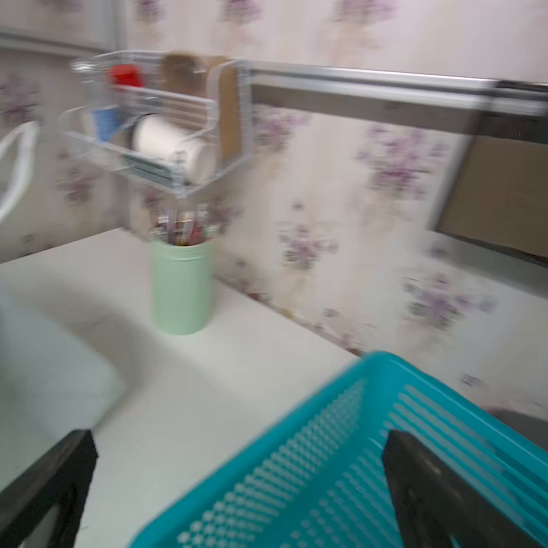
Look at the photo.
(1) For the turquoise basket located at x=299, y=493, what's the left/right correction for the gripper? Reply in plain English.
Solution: It's 6.9 cm to the right.
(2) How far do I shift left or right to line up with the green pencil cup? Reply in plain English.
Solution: About 8.2 cm to the left, I think.
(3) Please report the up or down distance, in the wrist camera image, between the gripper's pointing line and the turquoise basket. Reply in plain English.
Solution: Offset is 26.0 cm down.
